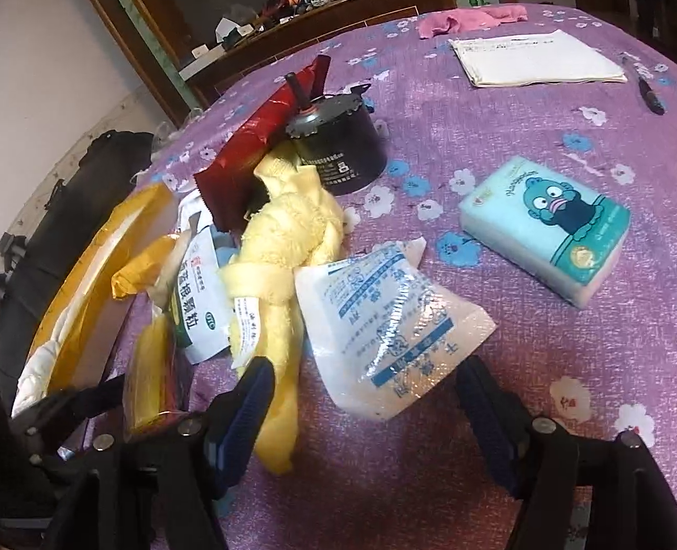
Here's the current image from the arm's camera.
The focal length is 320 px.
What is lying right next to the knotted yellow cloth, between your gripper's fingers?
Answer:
A white packet with blue printing lies next to the yellow cloth.
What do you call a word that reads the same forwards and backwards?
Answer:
A palindrome
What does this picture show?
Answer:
It shows a gripper over a cluttered table with a purple floral covering, holding assorted packets, cloths and other household items.
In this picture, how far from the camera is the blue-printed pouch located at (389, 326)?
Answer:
12.0cm
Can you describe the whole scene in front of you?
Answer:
I see a table covered with a purple flowered cloth, with my dark gripper fingers at the bottom of the view. On the table are a knotted yellow cloth, white packets with printing, a red wrapper, a round black object and a teal pack with a cartoon character. Farther back there are some white paper and a pink cloth, with wooden furniture behind the table.
